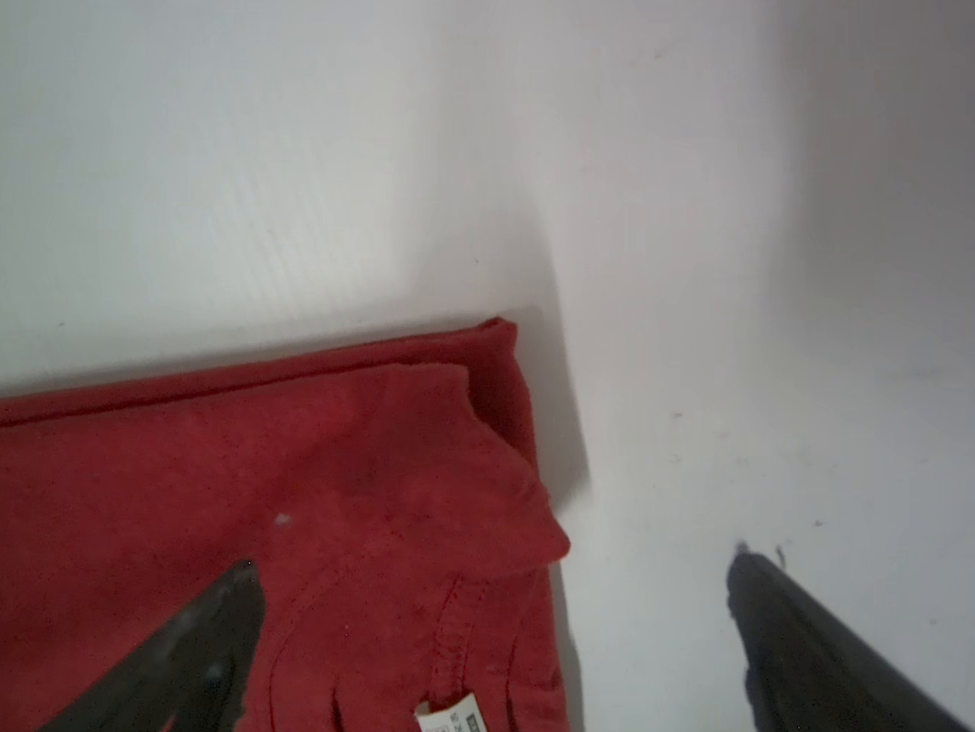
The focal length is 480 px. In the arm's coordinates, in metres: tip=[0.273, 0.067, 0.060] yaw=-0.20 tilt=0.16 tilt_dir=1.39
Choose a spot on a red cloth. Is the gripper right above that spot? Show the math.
Red cloth: pixel (33, 523)
Going straight down, the gripper lands at: (502, 468)
Gap right in the picture ≈ -0.143 m
Gap up in the picture ≈ -0.024 m
Picture right, in the arm's axes = (cos(yaw), sin(yaw)) = (cos(-0.20), sin(-0.20)) = (0.980, -0.199)
Picture up, in the arm's axes = (-sin(yaw), cos(yaw)) = (0.199, 0.980)
Move = gap right · picture right + gap up · picture up = -0.143 · (0.980, -0.199) + (-0.024) · (0.199, 0.980) = (-0.145, 0.005) m
Goal = tip + move = (0.273, 0.067) + (-0.145, 0.005) = (0.128, 0.072) m
Length of the move = √((-0.145)² + 0.005²) = 0.145 m
Lined up (within 0.02 m)? 0.145 ≥ 0.02, so no
